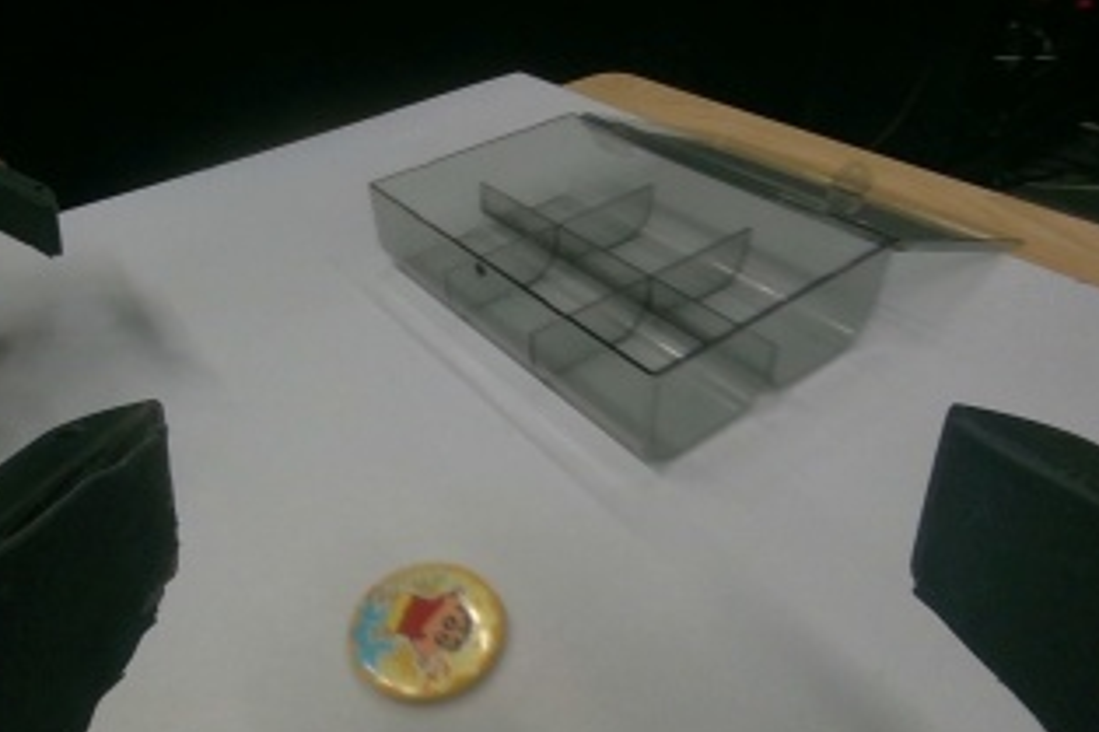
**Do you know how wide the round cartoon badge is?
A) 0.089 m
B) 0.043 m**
B

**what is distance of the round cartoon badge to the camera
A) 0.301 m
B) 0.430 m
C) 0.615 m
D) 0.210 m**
D

